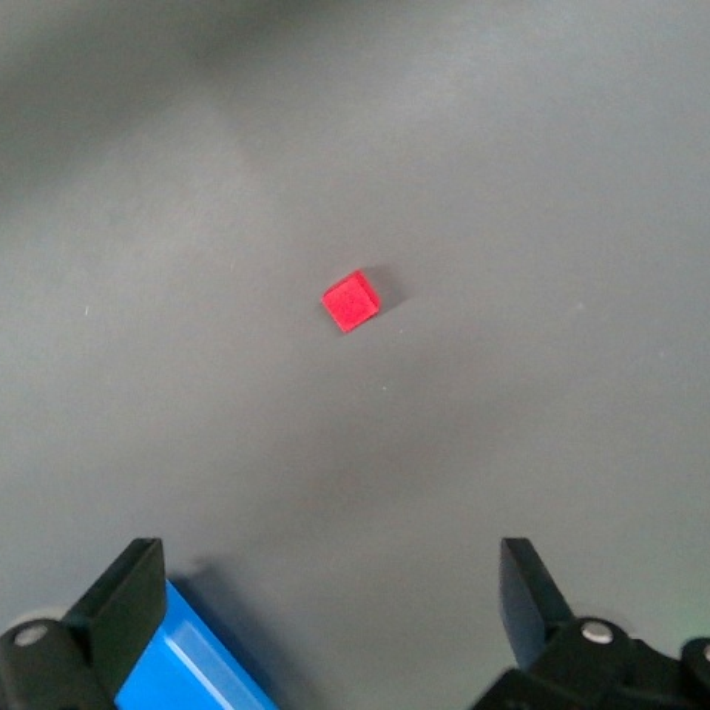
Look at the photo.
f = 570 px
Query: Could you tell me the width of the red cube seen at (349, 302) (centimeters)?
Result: 4.1 centimeters
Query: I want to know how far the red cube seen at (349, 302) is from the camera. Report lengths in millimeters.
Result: 490 millimeters
